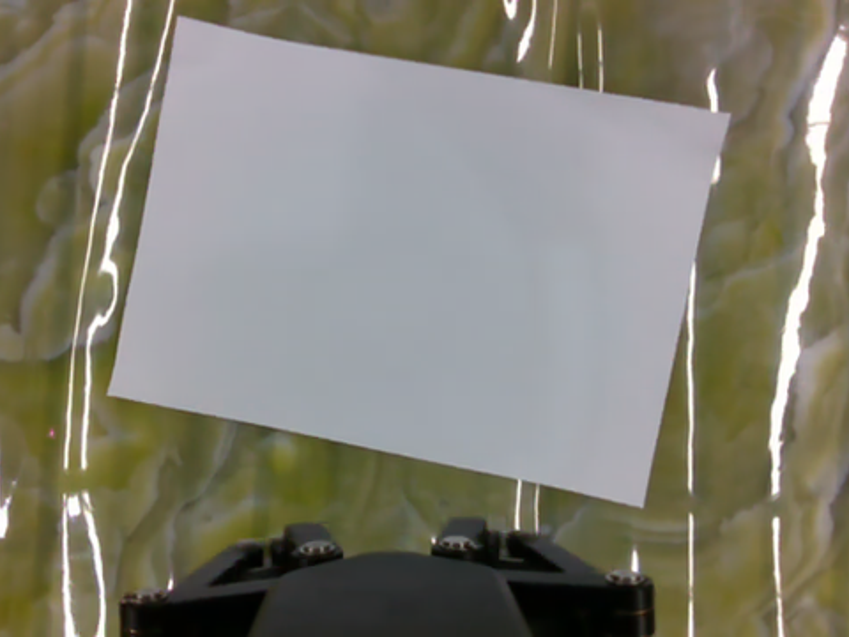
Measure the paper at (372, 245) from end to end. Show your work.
Actual size ≈ 30.2 cm
Edge pixels: (148, 198), (683, 310)
Size in pixels = √((683 − 148)² + (310 − 198)²) = 547 px
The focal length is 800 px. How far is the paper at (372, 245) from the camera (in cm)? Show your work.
Depth = focal length × actual size ÷ size in pixels = 800 × 30.2 ÷ 547 = 44.2 cm
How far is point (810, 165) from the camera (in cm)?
43.9
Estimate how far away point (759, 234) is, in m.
0.438
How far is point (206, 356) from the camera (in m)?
0.447
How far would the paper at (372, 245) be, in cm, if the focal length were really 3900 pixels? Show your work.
Depth = focal length × actual size ÷ size in pixels = 3900 × 30.2 ÷ 547 = 215.3 cm
